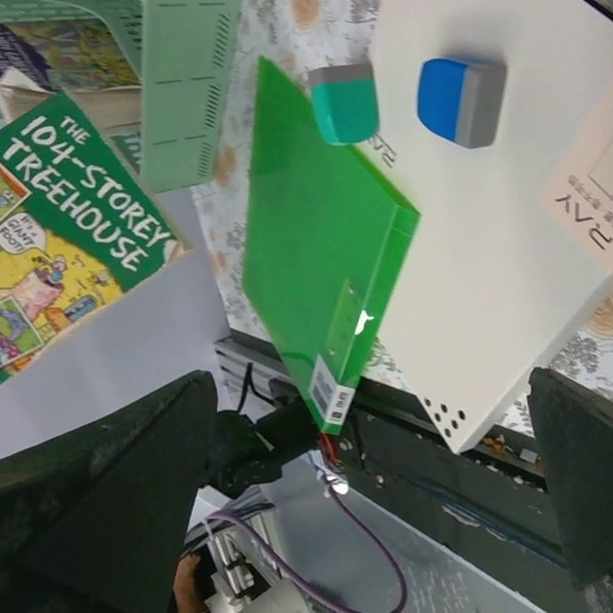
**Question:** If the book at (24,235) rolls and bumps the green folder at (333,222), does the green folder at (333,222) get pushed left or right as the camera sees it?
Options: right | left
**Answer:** right

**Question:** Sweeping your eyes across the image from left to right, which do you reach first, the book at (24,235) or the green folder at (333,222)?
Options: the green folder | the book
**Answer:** the book

